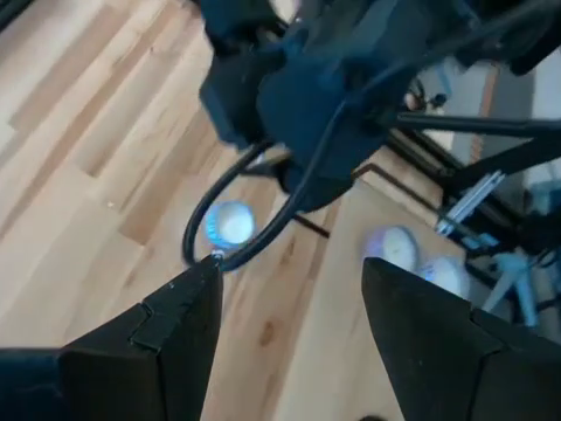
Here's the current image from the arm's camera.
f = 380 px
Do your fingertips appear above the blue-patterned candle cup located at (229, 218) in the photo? No.
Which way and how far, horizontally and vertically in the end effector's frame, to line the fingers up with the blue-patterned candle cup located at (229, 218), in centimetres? It's 5.1 centimetres left and 12.1 centimetres down in the gripper's frame.
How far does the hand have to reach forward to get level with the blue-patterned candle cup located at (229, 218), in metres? About 0.373 metres, forward only.
